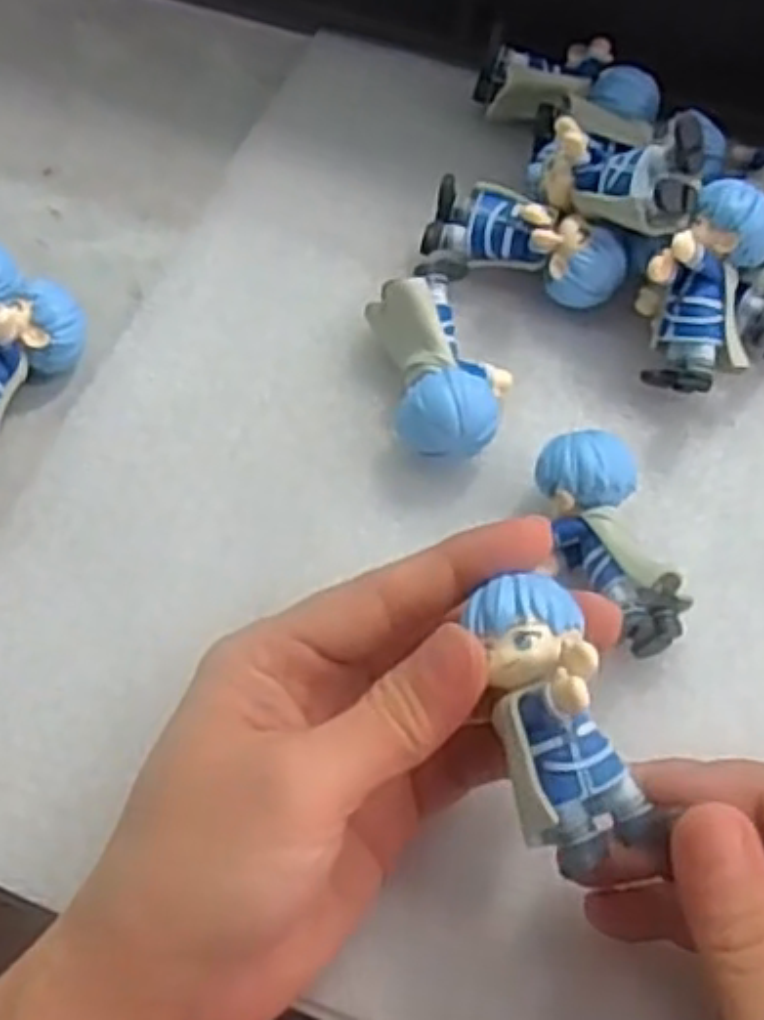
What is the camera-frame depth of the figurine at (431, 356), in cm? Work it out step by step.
Opposite edges: (424, 263), (475, 455)
Physical size across the view ~ 5.9 cm
Size in the image = sqrt((475 - 424)**2 + (455 - 263)**2) = 199 px
Focal length ~ 1170 px
Depth = focal length * physical size / size in the image = 1170 * 5.9 / 199 = 34.7 cm
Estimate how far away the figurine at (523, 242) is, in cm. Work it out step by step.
Opposite edges: (429, 222), (628, 270)
Physical size across the view ~ 6.5 cm
Size in the image = sqrt((628 - 429)**2 + (270 - 222)**2) = 205 px
Depth = focal length * physical size / size in the image = 1170 * 6.5 / 205 = 37.1 cm
